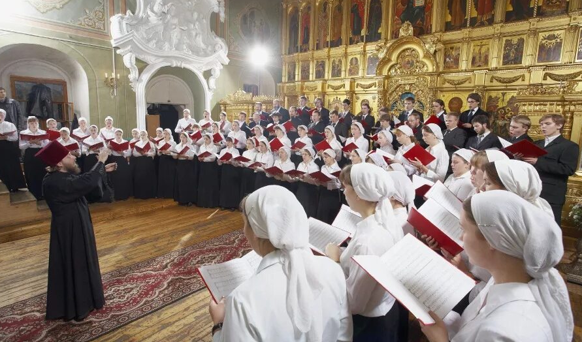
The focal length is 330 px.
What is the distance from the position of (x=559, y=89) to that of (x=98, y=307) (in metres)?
8.00

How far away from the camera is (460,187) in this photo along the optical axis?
369 cm

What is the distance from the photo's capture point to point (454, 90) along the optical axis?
10.8 metres

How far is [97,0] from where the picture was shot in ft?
35.2

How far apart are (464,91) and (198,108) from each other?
34.1ft

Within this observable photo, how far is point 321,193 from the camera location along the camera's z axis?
6.23 m

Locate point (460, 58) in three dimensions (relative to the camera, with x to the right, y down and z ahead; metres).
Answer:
(5.61, -3.72, 10.79)

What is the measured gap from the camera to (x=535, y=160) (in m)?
4.13

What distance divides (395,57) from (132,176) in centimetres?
982

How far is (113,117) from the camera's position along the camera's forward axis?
37.3 feet

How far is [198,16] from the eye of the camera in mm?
13172

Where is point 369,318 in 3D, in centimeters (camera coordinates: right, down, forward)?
(51, 96, 211)

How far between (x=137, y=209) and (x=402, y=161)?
19.9 ft

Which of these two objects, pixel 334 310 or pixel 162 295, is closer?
pixel 334 310

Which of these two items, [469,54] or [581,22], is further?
[469,54]

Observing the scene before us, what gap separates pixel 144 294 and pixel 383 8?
12604mm

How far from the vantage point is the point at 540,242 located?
1162 millimetres

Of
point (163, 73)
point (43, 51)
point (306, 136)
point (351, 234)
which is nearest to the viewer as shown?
point (351, 234)

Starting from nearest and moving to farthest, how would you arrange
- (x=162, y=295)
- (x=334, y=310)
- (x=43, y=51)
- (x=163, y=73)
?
(x=334, y=310) < (x=162, y=295) < (x=43, y=51) < (x=163, y=73)

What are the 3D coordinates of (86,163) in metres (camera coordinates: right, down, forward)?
(-4.95, -0.18, 7.89)

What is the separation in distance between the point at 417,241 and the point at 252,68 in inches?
600

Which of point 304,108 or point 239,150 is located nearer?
point 239,150

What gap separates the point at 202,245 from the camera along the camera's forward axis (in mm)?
5726
